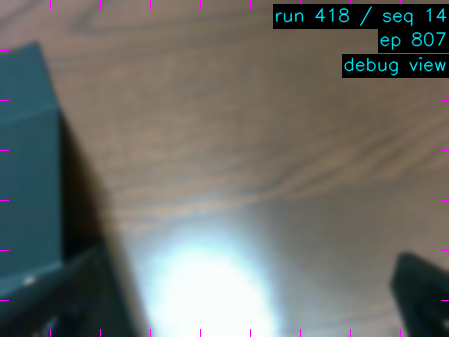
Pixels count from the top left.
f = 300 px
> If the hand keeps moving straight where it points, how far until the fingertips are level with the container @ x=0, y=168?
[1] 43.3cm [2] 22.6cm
2
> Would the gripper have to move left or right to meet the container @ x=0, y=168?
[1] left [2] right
1
